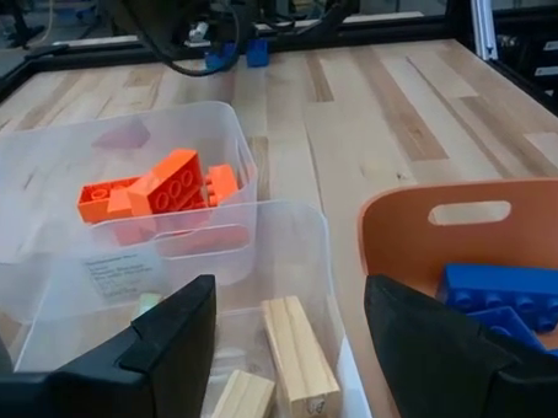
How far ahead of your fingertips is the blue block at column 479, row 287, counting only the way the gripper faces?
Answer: approx. 9.9 centimetres
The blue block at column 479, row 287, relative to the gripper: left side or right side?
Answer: right
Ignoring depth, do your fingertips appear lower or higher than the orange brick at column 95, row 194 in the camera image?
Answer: lower
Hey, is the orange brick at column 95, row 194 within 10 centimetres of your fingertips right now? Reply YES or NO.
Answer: NO
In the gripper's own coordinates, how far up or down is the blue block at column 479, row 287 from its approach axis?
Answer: 5.2 centimetres down
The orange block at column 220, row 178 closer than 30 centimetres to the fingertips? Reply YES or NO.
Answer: YES
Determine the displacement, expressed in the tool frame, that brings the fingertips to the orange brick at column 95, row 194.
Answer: 14.8 centimetres left / 3.7 centimetres down / 23.4 centimetres forward
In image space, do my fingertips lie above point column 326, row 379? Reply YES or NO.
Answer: YES
